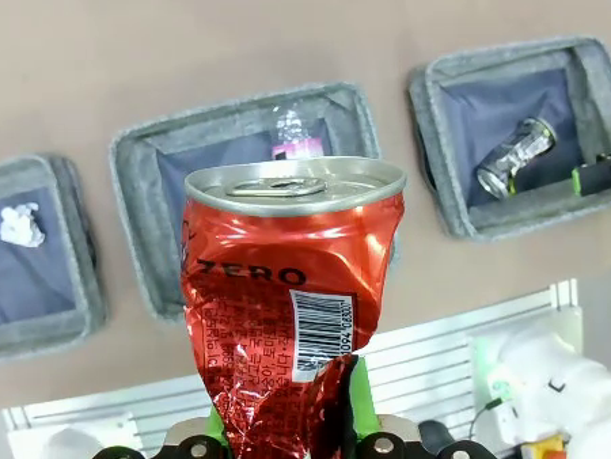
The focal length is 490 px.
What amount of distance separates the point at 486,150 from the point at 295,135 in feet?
0.853

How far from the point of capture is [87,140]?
561 millimetres

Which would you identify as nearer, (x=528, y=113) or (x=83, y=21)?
(x=83, y=21)

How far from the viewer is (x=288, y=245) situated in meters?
0.100

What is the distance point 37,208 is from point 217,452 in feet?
1.818

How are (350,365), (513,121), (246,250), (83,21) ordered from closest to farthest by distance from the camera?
(246,250)
(350,365)
(83,21)
(513,121)

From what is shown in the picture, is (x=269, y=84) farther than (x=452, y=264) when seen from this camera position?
No

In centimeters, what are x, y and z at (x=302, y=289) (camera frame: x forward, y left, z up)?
(10.4, 0.1, -1.3)

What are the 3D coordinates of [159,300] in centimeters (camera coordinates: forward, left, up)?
(53.9, 16.6, -8.0)

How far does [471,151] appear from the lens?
610 millimetres

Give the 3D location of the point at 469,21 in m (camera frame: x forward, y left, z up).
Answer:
(0.603, -0.224, 0.282)

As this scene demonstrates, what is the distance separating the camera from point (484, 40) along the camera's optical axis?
1.993 feet

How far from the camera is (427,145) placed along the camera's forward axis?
579mm

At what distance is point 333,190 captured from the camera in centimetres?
10.9

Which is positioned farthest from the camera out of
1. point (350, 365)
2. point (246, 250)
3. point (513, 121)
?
point (513, 121)

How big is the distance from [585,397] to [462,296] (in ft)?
0.766

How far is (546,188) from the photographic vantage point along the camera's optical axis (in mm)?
628

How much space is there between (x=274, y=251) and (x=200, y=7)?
21.83 inches

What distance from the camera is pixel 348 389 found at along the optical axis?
128 millimetres

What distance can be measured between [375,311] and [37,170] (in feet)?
1.837

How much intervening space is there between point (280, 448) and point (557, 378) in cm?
68.7

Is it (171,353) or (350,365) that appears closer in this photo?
(350,365)

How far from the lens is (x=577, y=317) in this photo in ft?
2.643
